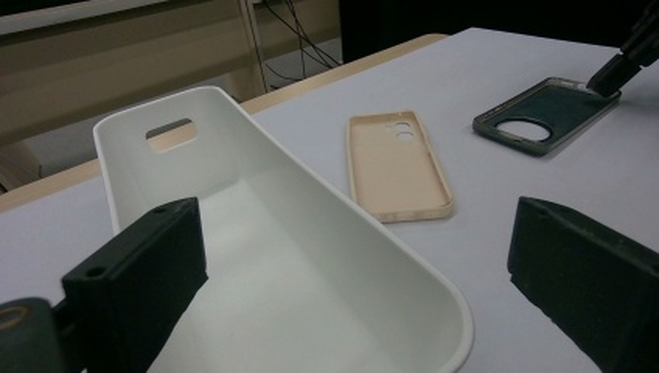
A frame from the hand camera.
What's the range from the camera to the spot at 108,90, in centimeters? Approx. 141.7 centimeters.
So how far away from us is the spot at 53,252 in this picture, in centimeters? Approx. 28.7 centimeters.
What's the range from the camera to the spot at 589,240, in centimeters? Approx. 6.8 centimeters.
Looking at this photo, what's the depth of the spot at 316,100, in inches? Approx. 18.6 inches.
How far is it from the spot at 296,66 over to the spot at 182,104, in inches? Approx. 78.2 inches.
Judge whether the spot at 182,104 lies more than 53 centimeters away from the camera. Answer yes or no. No.
